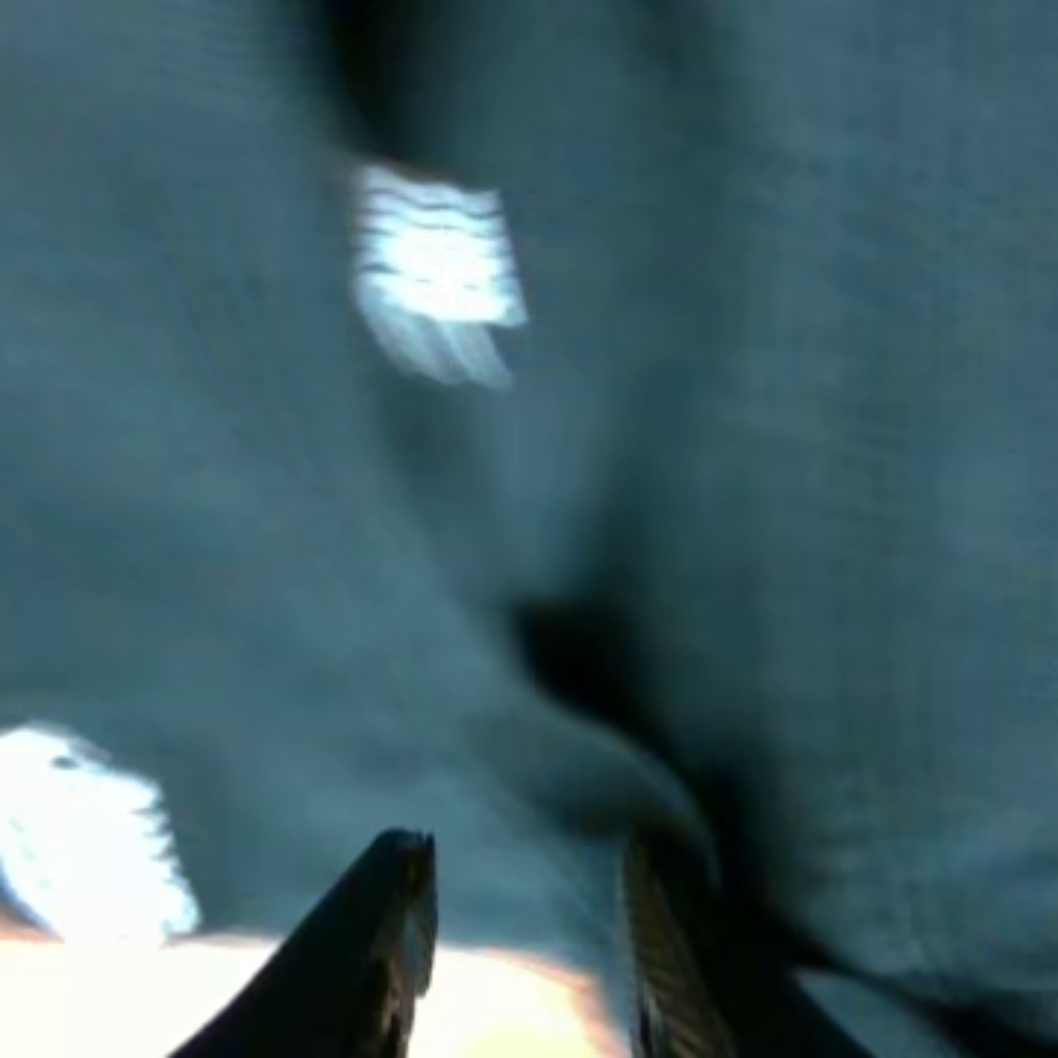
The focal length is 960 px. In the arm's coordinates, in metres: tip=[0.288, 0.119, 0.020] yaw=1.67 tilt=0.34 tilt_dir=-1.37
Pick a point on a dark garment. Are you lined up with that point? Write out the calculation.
Dark garment: at (668, 589)
Where the gripper would land: (606, 699)
Gap right in the picture ~ 0.006 m
Gap up in the picture ~ 0.018 m
Picture right, in the arm's axes = (cos(yaw), sin(yaw)) = (cos(1.67), sin(1.67)) = (-0.099, 0.995)
Picture up, in the arm's axes = (-sin(yaw), cos(yaw)) = (-0.995, -0.099)
Move = gap right * picture right + gap up * picture up = 0.006 * (-0.099, 0.995) + 0.018 * (-0.995, -0.099) = (-0.019, 0.004) m
Target = tip + move = (0.288, 0.119) + (-0.019, 0.004) = (0.269, 0.123) m
Distance to move = sqrt((-0.019)**2 + 0.004**2) = 0.019 m
Lined up (within 0.02 m)? 0.019 < 0.02, so yes
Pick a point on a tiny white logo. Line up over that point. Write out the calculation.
Tiny white logo: at (69, 818)
Where the gripper would land: (606, 699)
Gap right in the picture ~ -0.106 m
Gap up in the picture ~ -0.059 m
Picture right, in the arm's axes = (cos(yaw), sin(yaw)) = (cos(1.67), sin(1.67)) = (-0.099, 0.995)
Picture up, in the arm's axes = (-sin(yaw), cos(yaw)) = (-0.995, -0.099)
Move = gap right * picture right + gap up * picture up = -0.106 * (-0.099, 0.995) + (-0.059) * (-0.995, -0.099) = (0.069, -0.100) m
Target = tip + move = (0.288, 0.119) + (0.069, -0.100) = (0.357, 0.019) m
Distance to move = sqrt(0.069**2 + (-0.100)**2) = 0.121 m
Lined up before the move (within 0.02 m)? 0.121 >= 0.02, so no
